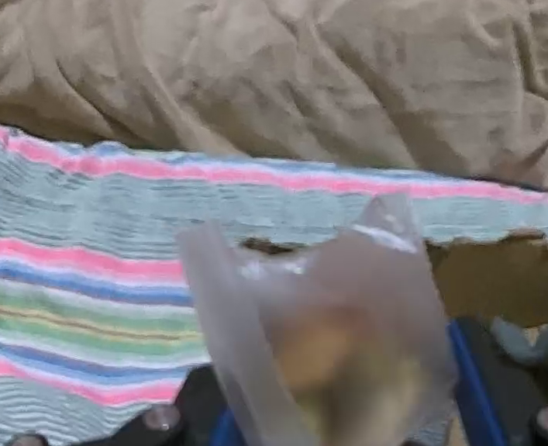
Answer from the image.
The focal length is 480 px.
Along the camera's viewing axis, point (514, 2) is 36.0 cm out.
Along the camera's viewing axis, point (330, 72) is 37.4 cm out.
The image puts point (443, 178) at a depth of 37.5 cm.
